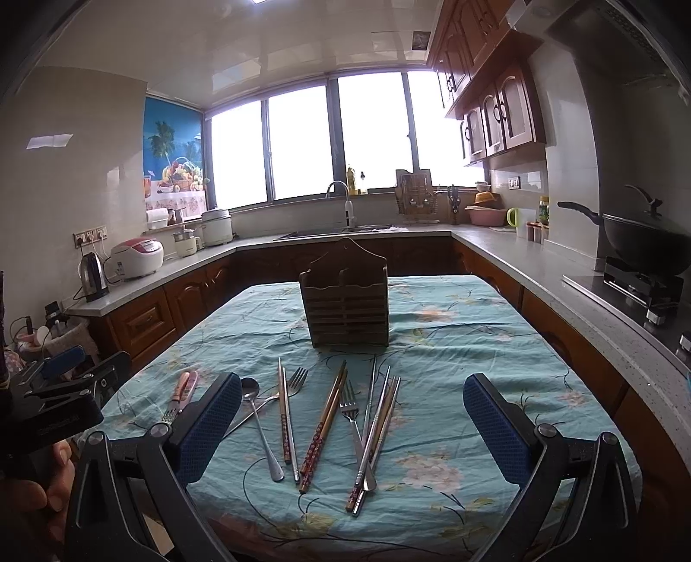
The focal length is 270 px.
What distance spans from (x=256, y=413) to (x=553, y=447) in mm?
324

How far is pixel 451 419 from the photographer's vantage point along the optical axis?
26.1cm

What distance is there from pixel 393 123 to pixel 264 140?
1.107 metres

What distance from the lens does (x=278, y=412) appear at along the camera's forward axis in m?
0.302

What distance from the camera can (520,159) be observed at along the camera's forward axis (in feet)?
3.871

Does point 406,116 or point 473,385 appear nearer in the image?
point 473,385

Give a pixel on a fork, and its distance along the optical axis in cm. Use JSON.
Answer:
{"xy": [352, 415], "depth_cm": 29.1}

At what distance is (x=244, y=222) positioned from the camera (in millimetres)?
2114

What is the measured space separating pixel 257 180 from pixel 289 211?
468 millimetres

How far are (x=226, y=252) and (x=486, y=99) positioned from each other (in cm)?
177.3

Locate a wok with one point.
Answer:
(644, 242)

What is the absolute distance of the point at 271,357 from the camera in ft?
1.388

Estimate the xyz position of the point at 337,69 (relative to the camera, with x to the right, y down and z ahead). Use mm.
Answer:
(-110, -1873, 1609)

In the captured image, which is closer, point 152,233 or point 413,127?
point 152,233

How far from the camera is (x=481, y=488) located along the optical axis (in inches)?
6.58

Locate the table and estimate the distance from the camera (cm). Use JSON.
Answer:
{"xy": [497, 346], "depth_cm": 38.4}

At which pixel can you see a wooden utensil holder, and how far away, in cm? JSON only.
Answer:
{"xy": [346, 303], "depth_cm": 41.8}

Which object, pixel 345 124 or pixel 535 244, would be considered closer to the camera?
pixel 535 244

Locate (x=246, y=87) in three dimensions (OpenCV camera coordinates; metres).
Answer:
(-0.910, -1.811, 1.653)

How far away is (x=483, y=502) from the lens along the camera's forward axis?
0.500ft

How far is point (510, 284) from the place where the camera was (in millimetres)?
673
